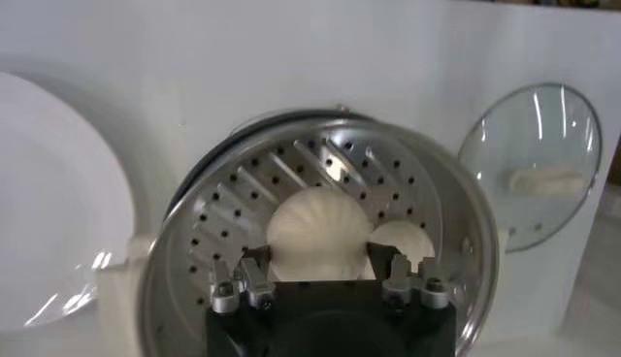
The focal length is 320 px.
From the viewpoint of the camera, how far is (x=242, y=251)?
30.5 centimetres

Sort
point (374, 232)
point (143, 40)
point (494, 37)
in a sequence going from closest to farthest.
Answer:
point (374, 232) → point (143, 40) → point (494, 37)

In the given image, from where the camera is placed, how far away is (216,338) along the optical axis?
0.137 meters

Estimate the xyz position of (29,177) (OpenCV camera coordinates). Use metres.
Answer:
(-0.331, -0.008, 0.370)

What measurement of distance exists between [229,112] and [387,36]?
231mm

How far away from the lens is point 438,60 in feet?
1.475

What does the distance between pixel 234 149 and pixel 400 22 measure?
0.322 meters

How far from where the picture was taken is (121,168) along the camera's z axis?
37.3 centimetres

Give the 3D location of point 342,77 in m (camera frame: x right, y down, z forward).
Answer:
(0.039, -0.143, 0.426)

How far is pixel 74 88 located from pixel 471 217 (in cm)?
43.9

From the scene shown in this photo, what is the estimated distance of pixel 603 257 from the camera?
71.7cm

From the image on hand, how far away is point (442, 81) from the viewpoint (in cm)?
46.1

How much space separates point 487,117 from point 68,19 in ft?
1.838

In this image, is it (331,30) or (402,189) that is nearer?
(402,189)

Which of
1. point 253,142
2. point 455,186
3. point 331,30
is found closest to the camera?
point 253,142

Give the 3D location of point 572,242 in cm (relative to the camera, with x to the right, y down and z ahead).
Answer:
(49.3, 11.0, 59.9)

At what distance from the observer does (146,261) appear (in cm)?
21.7

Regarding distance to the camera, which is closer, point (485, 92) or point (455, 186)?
point (455, 186)

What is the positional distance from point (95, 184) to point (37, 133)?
8.0cm

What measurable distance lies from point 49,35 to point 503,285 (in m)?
0.767

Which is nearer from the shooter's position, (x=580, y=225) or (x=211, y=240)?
(x=211, y=240)

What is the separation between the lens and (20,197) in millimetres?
375

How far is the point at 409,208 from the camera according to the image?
0.332 m
